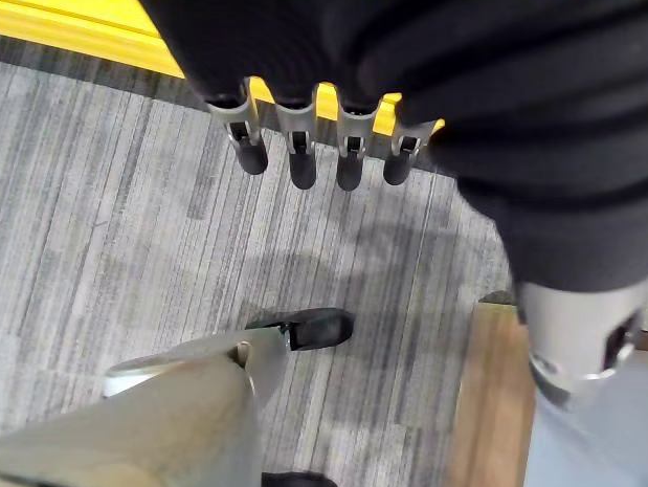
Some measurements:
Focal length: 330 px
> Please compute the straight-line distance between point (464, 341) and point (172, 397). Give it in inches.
Best guess: 20.9 in.
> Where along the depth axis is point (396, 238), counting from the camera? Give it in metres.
Looks like 0.595 m.
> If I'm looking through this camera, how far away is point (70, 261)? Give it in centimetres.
56.6 cm, roughly.
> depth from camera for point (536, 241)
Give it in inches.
It's 2.6 in away.
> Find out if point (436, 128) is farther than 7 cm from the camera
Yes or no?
Yes
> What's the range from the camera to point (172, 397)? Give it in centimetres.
15.8 cm.
